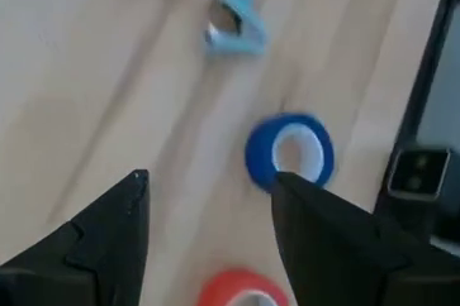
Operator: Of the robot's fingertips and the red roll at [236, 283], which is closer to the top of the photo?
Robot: the robot's fingertips
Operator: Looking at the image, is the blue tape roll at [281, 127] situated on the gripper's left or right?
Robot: right
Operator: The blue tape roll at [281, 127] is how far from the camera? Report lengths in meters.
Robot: 0.287
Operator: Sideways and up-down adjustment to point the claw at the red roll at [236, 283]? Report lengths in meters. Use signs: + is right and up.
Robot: (+0.032, -0.141)
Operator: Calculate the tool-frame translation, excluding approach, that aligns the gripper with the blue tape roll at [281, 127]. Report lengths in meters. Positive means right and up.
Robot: (+0.067, -0.053)
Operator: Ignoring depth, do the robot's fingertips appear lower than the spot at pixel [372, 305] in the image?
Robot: no
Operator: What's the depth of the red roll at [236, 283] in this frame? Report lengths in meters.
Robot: 0.267
